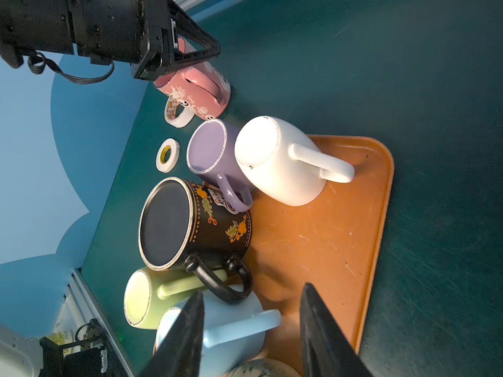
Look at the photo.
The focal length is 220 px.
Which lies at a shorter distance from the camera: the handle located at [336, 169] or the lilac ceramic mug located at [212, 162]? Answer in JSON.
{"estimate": "handle"}
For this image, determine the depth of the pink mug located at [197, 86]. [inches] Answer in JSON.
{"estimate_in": 14.4}
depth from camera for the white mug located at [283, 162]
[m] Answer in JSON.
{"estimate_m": 0.205}
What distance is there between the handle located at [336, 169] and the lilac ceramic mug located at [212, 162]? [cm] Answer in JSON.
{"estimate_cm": 14.2}
